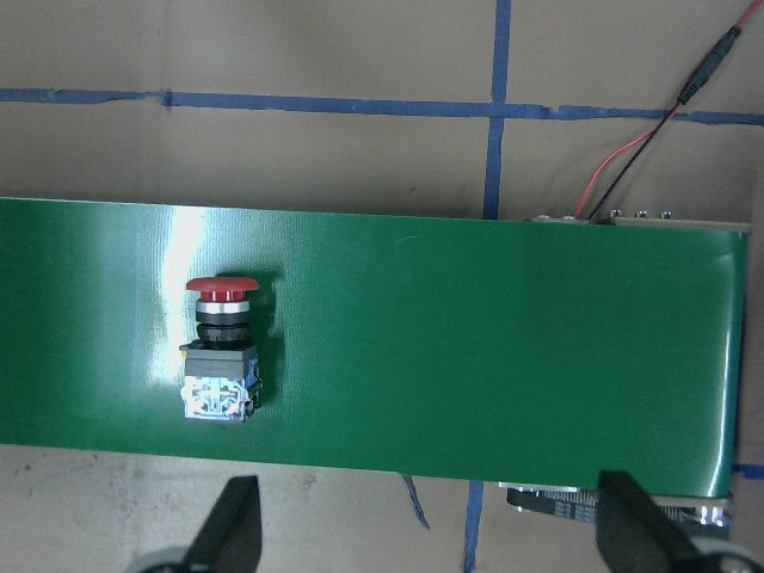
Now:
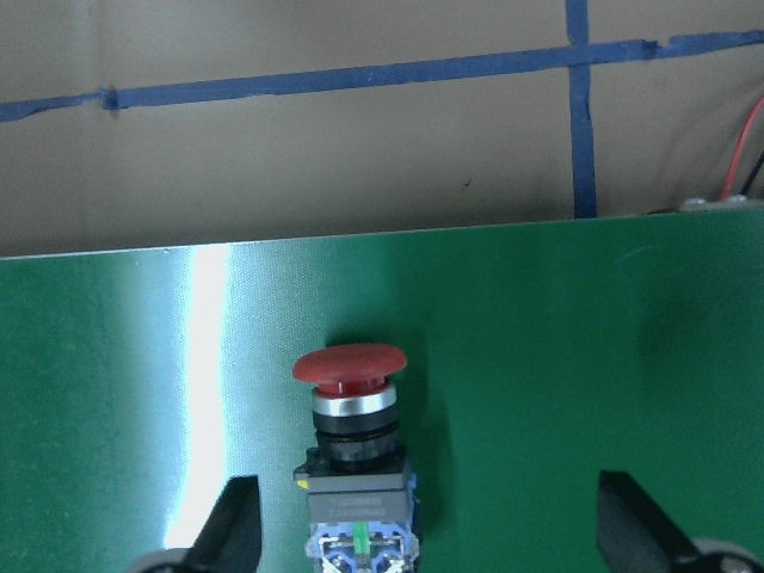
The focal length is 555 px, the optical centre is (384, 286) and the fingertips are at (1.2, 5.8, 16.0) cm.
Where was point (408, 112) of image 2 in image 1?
[378, 135]
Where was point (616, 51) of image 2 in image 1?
[522, 111]
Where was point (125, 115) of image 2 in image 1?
[176, 111]
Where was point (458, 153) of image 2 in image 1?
[409, 167]
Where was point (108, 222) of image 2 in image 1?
[153, 186]
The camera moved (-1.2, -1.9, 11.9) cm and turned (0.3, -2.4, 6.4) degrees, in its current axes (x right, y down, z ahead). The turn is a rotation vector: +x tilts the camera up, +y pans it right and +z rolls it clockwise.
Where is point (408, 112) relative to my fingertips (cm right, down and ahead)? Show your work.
In image 1: (378, 135)
Lens distortion: small
With the camera's turn undone = (378, 135) rotated by (-0.3, 2.4, -6.4) degrees = (385, 138)
Shift in y = 138 - 112 = 26 px
Pixels from centre = 138 - 286 = -148 px
Depth = (focal length * move down - pixels from centre * move ahead) / shift = (555 * (-1.9) - (-148) * 11.9) / 26 = (-1054.5 - (-1761.2)) / 26 = 706.7 / 26 = 27.2 cm
Right of the camera = (x - centre x) * depth / focal length = (408 - 384) * 27.2 / 555 = 1.2 cm
Down from the camera = (y - centre y) * depth / focal length = (112 - 286) * 27.2 / 555 = -8.5 cm
From the fingertips = (right, down, depth) - fingertips = (1.2, -8.5, 27.2) - (1.2, 5.8, 16.0) = (0.0, -14.3, 11.2) cm
If I closed now, would that point be between the fingertips? no
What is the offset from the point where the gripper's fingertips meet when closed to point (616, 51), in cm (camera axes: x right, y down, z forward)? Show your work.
In image 1: (522, 111)
Lens distortion: small
With the camera's turn undone = (522, 111) rotated by (-0.3, 2.4, -6.4) degrees = (526, 97)
Shift in x = 526 - 616 = -90 px
Pixels from centre = 526 - 384 = 142 px
Depth = (focal length * move right - pixels from centre * move ahead) / shift = (555 * (-1.2) - 142 * 11.9) / (-90) = (-666 - 1689.8) / (-90) = -2355.8 / (-90) = 26.2 cm
Right of the camera = (x - centre x) * depth / focal length = (616 - 384) * 26.2 / 555 = 11.0 cm
Down from the camera = (y - centre y) * depth / focal length = (51 - 286) * 26.2 / 555 = -11.1 cm
From the fingertips = (right, down, depth) - fingertips = (11.0, -11.1, 26.2) - (1.2, 5.8, 16.0) = (9.8, -16.9, 10.2) cm
If I closed now, would that point be between the fingertips? no
